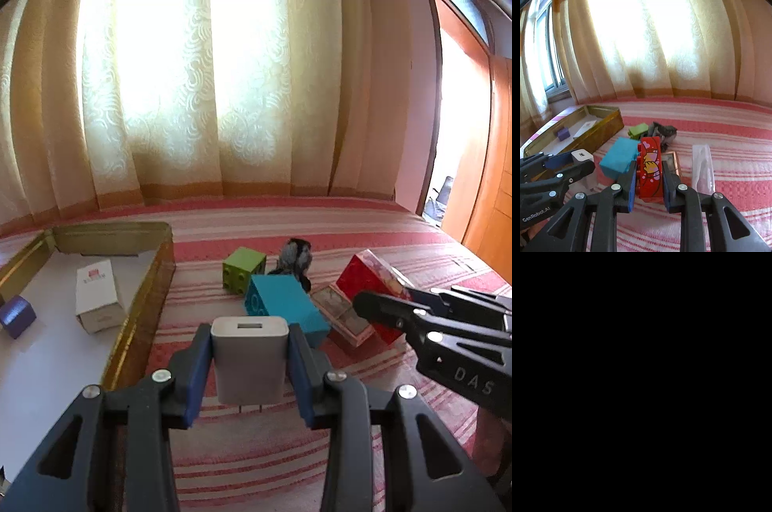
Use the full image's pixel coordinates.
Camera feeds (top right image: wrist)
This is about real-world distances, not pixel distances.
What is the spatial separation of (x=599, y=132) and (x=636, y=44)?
354mm

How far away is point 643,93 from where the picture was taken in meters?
0.50

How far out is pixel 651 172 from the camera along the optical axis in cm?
9.6

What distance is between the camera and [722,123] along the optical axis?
0.27 meters

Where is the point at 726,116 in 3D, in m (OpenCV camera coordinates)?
(0.231, -0.031, 0.288)

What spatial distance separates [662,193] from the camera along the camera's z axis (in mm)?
86

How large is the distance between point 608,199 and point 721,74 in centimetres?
47.3

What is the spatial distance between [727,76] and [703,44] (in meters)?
0.14

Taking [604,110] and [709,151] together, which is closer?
[709,151]

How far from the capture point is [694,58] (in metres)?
0.34

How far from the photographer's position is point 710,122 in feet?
0.90

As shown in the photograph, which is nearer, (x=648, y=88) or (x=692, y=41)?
(x=692, y=41)

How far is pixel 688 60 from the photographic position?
0.35 metres

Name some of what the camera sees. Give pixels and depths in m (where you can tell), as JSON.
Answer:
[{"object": "blue brick", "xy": [618, 159], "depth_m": 0.154}, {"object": "red brick", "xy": [650, 166], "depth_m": 0.100}, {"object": "sunlit window", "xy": [547, 58]}, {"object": "striped bedspread", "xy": [733, 147], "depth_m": 0.189}]

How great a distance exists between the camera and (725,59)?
0.30 meters

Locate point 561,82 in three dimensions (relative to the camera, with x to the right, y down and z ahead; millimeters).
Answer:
(-723, -381, 784)

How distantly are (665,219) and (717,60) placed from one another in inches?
18.56

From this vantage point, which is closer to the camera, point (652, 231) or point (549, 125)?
point (652, 231)
